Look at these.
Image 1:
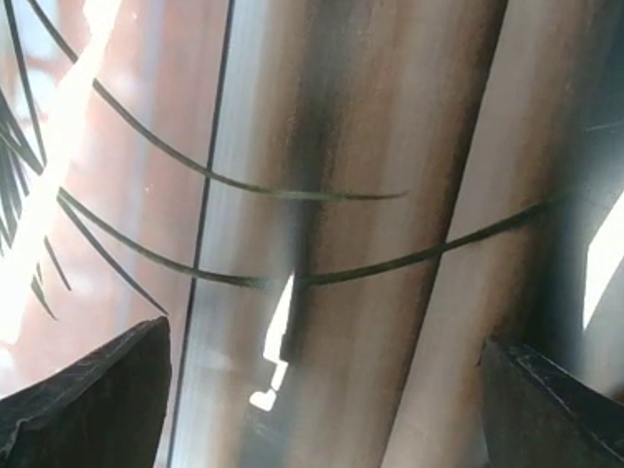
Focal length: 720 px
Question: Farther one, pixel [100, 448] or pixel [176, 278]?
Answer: pixel [176, 278]

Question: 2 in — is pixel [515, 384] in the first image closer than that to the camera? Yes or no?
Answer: no

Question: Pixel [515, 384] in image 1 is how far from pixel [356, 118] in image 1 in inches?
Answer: approx. 2 in

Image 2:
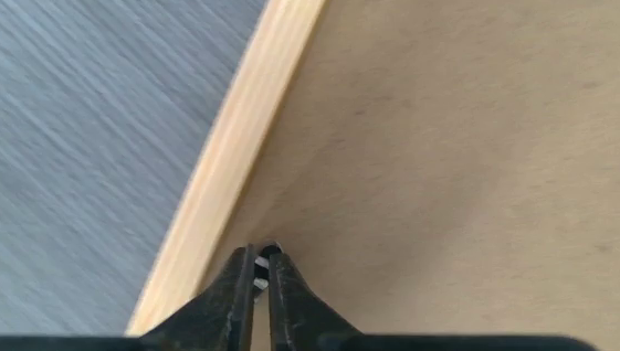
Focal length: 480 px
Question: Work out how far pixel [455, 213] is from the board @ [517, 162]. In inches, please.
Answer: approx. 1 in

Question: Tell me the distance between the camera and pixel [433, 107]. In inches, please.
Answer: approx. 6 in

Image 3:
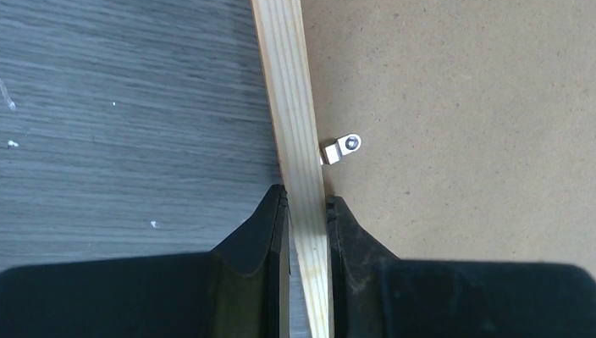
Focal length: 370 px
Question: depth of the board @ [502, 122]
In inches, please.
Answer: approx. 6 in

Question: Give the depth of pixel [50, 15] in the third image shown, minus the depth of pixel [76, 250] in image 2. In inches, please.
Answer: -2 in

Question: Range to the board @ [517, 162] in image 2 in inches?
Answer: approx. 6 in

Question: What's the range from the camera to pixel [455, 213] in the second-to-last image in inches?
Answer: approx. 6 in

